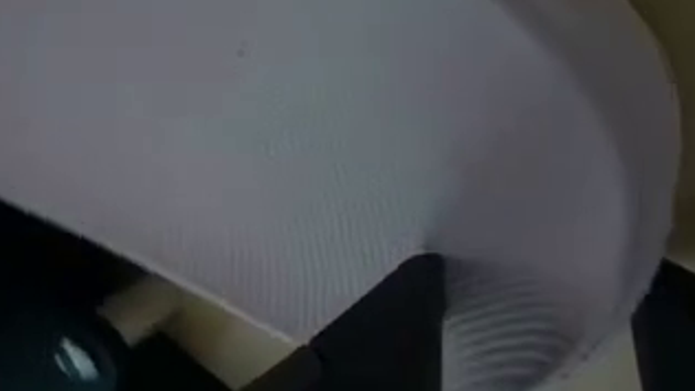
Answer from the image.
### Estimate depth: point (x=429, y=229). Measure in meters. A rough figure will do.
0.12 meters

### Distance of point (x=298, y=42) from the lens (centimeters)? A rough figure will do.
11 centimeters

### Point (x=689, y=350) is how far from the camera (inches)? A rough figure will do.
3 inches

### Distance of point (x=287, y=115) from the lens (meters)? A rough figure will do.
0.12 meters

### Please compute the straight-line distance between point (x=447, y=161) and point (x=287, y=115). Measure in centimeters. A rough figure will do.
3 centimeters

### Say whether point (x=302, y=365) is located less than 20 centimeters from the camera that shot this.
yep

